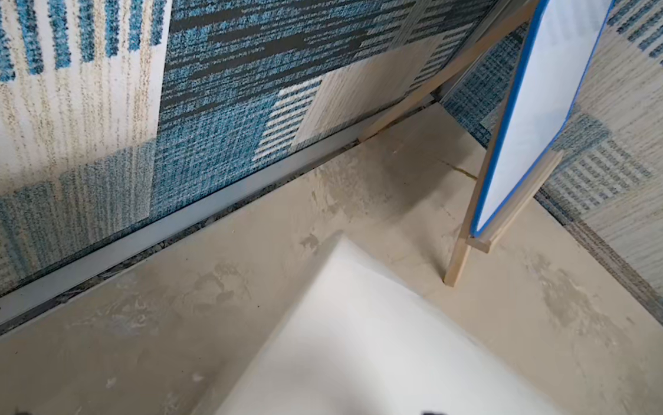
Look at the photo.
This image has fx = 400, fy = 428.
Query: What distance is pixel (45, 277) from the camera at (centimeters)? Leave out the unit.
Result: 30.8
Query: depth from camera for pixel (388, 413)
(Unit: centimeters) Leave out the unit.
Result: 11.6
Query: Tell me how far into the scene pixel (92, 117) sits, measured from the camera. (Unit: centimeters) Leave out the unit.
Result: 23.4
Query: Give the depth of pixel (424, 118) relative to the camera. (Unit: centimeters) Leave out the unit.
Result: 67.0
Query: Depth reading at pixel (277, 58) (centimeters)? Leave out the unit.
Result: 34.9
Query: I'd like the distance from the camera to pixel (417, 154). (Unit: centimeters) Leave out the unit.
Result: 61.3
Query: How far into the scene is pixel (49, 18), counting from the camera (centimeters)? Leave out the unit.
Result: 16.9
